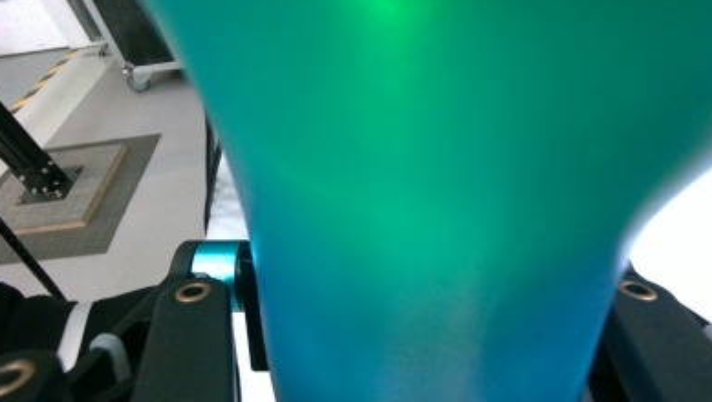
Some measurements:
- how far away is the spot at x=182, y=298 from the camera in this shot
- It's roughly 69 millimetres from the lens.
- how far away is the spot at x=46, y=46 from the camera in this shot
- It's roughly 2392 millimetres from the lens.
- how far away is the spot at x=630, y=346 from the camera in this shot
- It's roughly 63 millimetres from the lens.
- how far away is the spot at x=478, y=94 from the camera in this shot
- It's roughly 40 millimetres from the lens.
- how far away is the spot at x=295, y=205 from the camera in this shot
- It's roughly 51 millimetres from the lens.
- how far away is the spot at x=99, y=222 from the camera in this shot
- It's roughly 1269 millimetres from the lens.
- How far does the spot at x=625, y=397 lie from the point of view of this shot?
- The depth is 64 millimetres.
